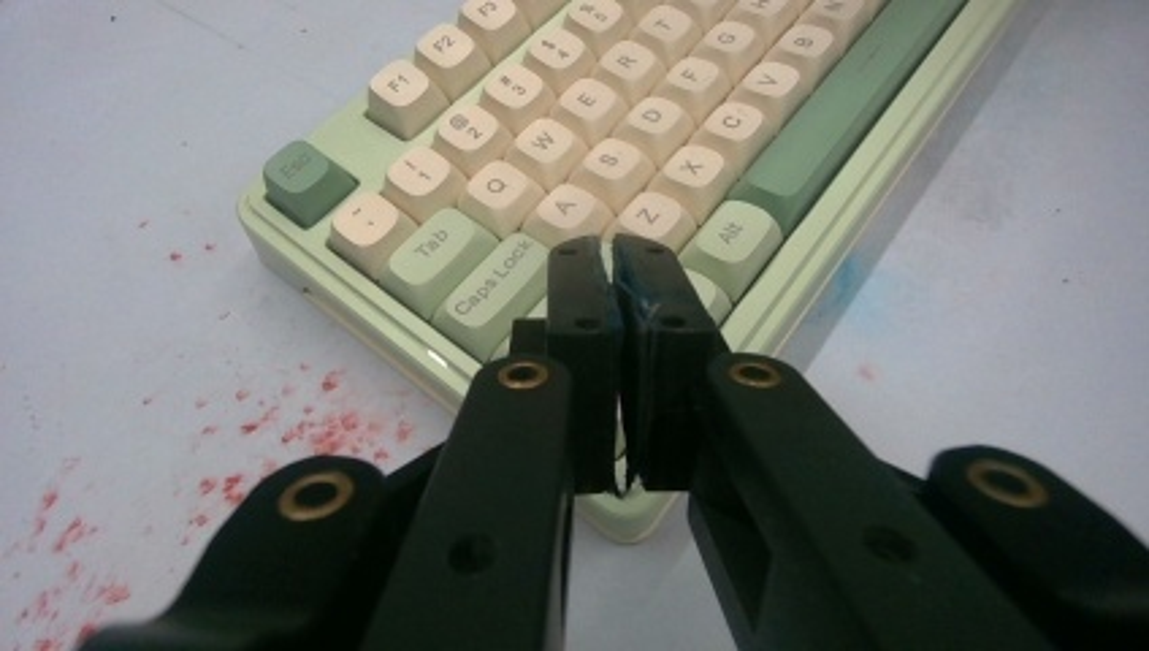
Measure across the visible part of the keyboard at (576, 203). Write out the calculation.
True size: about 17.4 cm
Edges: (239, 203), (879, 203)
Size in pixels = 879 - 239 = 640 px
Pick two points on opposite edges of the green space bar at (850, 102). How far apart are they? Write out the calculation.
True size: about 1.7 cm
Edges: (825, 82), (874, 120)
Size in pixels = sqrt((874 - 825)^2 + (120 - 82)^2) = 62 px
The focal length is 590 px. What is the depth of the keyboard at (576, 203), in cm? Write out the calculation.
Distance = focal length * true size / size in pixels = 590 * 17.4 / 640 = 16.0 cm
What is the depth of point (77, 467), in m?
0.162
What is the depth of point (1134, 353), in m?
0.142
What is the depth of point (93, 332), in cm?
18.5
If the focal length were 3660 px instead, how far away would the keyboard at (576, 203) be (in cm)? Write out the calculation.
Distance = focal length * true size / size in pixels = 3660 * 17.4 / 640 = 99.5 cm
